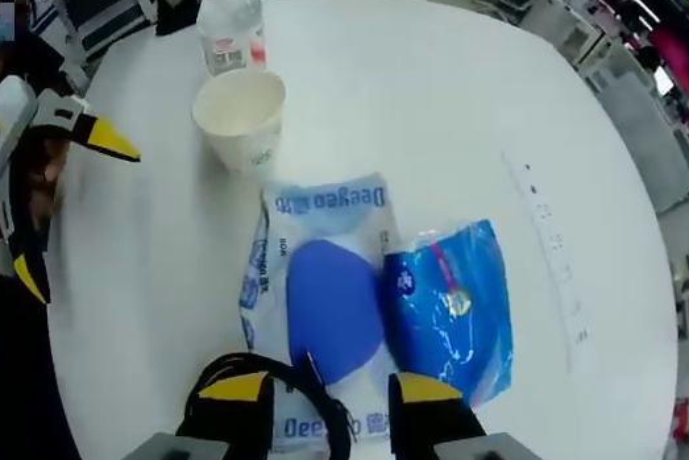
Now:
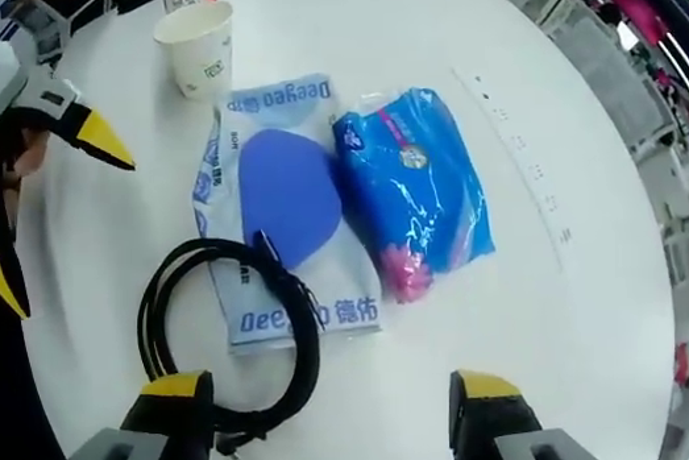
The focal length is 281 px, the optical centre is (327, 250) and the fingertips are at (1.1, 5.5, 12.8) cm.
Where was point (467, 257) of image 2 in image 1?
[487, 398]
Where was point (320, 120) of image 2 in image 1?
[372, 233]
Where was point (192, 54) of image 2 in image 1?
[238, 146]
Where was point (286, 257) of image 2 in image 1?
[328, 375]
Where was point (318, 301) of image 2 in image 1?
[352, 416]
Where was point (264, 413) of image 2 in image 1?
out of view
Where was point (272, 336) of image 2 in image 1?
[310, 442]
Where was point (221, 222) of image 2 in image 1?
[268, 332]
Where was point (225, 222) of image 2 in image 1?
[272, 333]
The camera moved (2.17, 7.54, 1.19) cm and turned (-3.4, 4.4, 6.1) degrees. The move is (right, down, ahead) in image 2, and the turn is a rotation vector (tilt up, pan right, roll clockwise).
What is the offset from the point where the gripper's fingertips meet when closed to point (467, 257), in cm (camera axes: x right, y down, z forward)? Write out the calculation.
Match in image 1: (487, 398)
Lens distortion: too large to triangulate
Depth by eye ≈ 14.9 cm
Right of the camera ≈ 8.1 cm
Down from the camera ≈ 0.4 cm
From the fingertips = (right, down, depth) - fingertips = (8.1, 0.4, 14.9) - (1.1, 5.5, 12.8) = (7.0, -5.1, 2.1) cm
Between the fingers? no
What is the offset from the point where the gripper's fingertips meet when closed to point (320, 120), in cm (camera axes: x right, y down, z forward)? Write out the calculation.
Match in image 1: (372, 233)
Lens distortion: too large to triangulate
Depth by eye ≈ 21.0 cm
Right of the camera ≈ -0.5 cm
Down from the camera ≈ -10.5 cm
From the fingertips = (right, down, depth) - fingertips = (-0.5, -10.5, 21.0) - (1.1, 5.5, 12.8) = (-1.6, -16.0, 8.2) cm
Between the fingers? no
